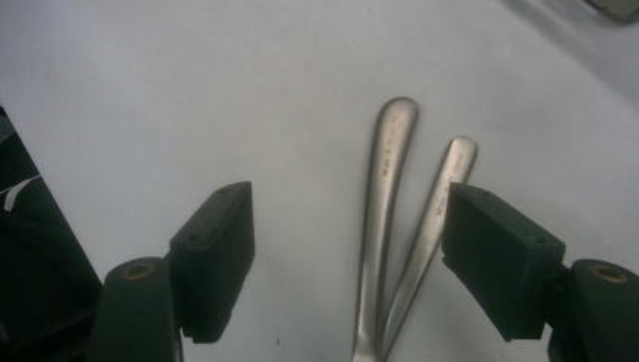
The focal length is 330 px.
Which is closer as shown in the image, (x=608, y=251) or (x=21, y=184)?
(x=608, y=251)

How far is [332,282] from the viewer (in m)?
0.15

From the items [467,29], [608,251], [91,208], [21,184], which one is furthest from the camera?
[21,184]

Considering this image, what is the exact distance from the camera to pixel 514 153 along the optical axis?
0.475 ft

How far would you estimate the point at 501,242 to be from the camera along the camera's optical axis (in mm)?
74

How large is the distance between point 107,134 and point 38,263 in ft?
0.33

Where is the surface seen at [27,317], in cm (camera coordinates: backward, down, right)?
(-18.9, 7.9, -16.9)

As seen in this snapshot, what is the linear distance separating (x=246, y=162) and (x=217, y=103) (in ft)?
0.12

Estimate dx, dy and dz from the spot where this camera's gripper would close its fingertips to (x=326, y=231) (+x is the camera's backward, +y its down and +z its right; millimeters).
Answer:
(-42, 17, -6)

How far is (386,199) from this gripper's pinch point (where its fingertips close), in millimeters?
42

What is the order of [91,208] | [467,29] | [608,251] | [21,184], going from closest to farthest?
[608,251] → [467,29] → [91,208] → [21,184]

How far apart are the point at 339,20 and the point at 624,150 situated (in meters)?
0.14

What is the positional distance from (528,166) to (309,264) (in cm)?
10.7

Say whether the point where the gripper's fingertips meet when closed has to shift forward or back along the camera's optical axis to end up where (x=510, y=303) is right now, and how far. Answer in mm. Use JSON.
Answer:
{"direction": "back", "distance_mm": 41}

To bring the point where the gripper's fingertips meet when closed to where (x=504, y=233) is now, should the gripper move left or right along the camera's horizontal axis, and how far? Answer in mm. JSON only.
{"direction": "right", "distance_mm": 33}

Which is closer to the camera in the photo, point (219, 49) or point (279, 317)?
point (279, 317)

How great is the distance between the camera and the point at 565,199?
13.8 centimetres

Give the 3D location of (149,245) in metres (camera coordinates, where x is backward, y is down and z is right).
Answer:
(-0.168, 0.033, -0.087)

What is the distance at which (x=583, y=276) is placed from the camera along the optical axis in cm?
6.2

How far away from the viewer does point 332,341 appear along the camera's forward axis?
0.476 ft

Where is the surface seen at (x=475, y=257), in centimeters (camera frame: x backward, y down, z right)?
(-8.4, 1.9, 4.0)

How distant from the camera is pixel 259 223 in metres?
0.16

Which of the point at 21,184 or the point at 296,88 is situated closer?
the point at 296,88

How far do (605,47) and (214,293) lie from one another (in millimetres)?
187

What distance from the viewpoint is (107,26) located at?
199mm

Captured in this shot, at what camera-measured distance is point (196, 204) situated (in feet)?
0.55

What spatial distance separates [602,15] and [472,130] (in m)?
0.08
